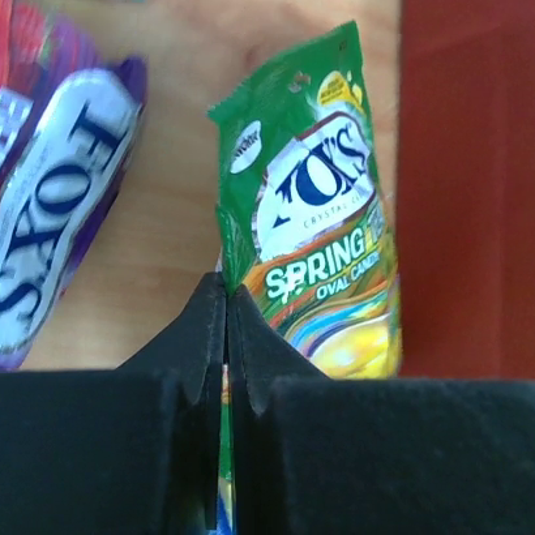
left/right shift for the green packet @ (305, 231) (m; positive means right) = 0.024
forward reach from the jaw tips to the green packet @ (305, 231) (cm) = 1.8
